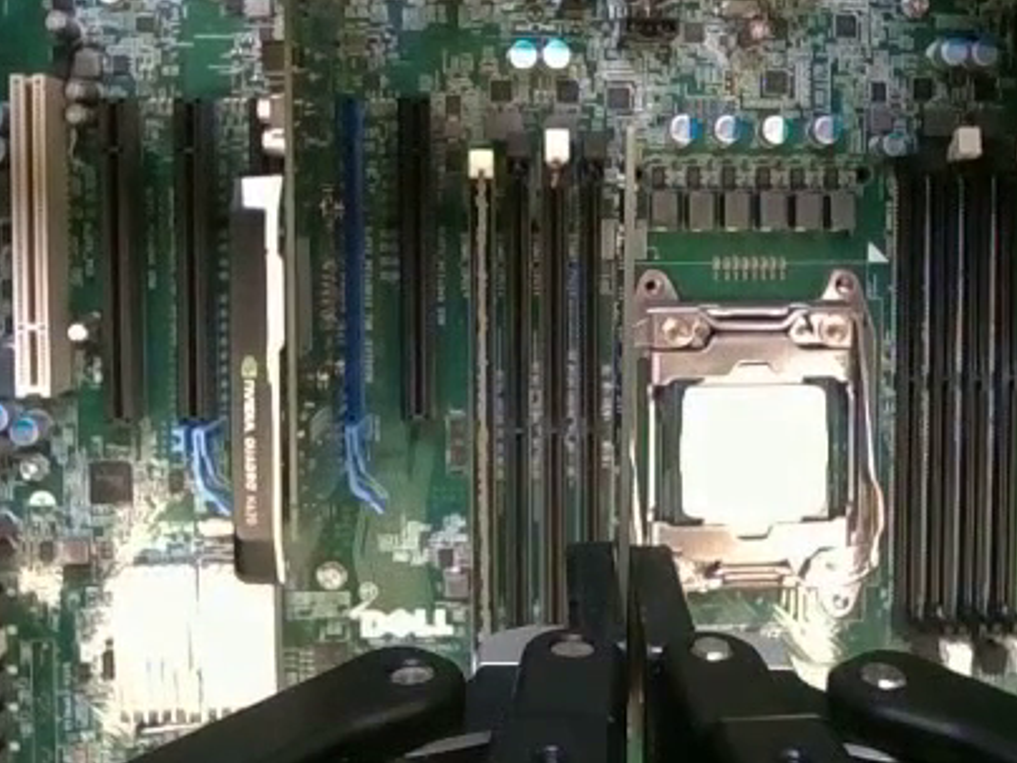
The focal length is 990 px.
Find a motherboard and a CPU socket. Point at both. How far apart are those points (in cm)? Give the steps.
Motherboard: at (363, 283), depth ≈ 28.1 cm
CPU socket: at (761, 492), depth ≈ 28.4 cm
Gap across the image ≈ 12.8 cm
Depth gap = 28.4 - 28.1 = 0.3 cm
Straight-line distance = √(gap across the image² + depth gap²) = √(12.8² + 0.3²) = 12.8 cm
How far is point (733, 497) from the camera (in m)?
0.283
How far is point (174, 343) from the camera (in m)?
0.278
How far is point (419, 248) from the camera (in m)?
0.279
